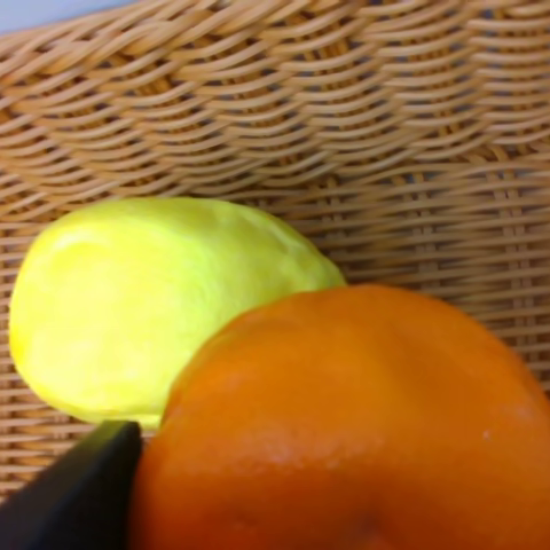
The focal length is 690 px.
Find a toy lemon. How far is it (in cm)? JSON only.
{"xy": [143, 305], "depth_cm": 15.8}
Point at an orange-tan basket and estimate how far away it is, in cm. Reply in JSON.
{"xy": [487, 138], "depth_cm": 19.1}
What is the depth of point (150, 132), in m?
0.195
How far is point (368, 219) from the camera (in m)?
0.203
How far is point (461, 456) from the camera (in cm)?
8.8
